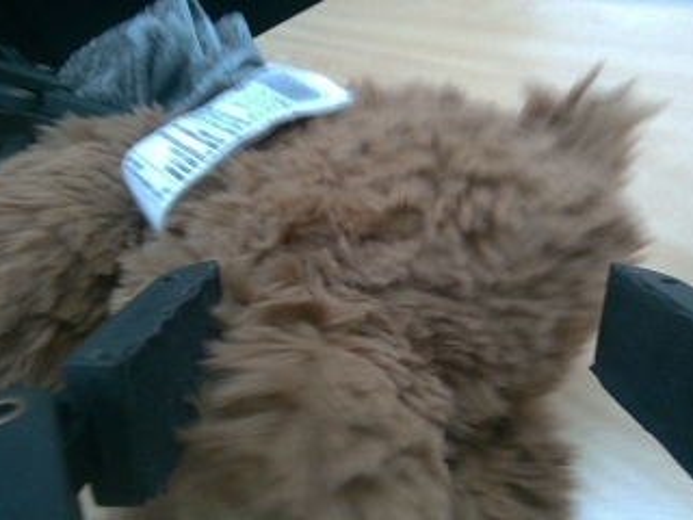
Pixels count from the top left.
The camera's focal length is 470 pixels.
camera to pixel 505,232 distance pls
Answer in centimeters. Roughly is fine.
The depth is 14 cm.
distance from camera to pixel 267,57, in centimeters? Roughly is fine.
The depth is 53 cm.
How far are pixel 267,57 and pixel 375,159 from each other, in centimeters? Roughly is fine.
approx 44 cm
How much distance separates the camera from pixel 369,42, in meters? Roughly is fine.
Its depth is about 0.50 m.
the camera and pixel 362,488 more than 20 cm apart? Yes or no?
No.
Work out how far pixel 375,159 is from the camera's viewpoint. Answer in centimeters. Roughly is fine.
Roughly 15 cm.
